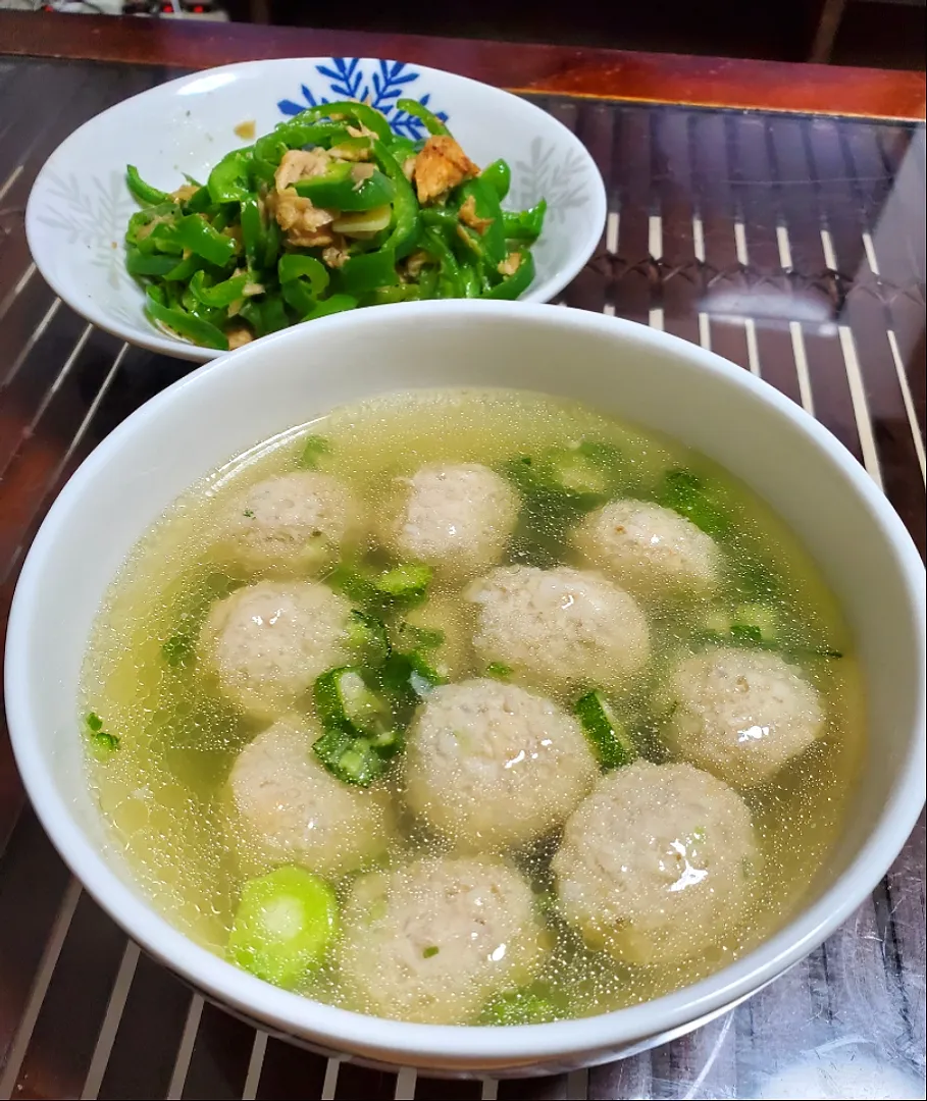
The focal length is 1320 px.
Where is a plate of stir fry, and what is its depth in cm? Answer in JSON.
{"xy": [308, 200], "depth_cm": 37.6}
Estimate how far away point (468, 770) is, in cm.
27.4
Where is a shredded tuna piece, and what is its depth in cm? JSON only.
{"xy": [441, 167], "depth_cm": 39.6}
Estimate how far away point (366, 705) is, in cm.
28.8
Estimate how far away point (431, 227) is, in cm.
40.1
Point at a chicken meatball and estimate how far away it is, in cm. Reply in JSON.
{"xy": [658, 863], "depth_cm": 26.3}
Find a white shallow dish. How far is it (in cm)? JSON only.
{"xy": [272, 97], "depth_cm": 43.6}
